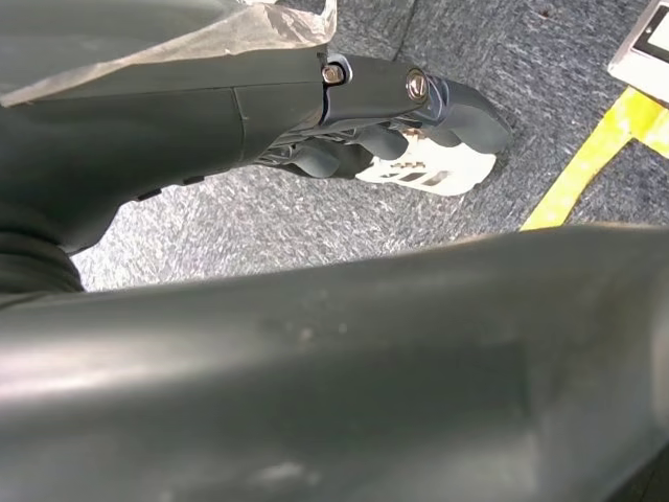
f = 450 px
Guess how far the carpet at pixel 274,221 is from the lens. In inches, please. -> 37.8
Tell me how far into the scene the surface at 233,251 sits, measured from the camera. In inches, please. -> 41.5
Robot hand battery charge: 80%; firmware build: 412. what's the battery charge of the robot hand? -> The robot hand's battery charge is 80%.
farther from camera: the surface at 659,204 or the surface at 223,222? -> surface at 223,222
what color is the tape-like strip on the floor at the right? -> Yellow
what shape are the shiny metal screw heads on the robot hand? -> Round
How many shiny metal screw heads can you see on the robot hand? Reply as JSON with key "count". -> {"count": 2}
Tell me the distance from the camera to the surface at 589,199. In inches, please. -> 22.3
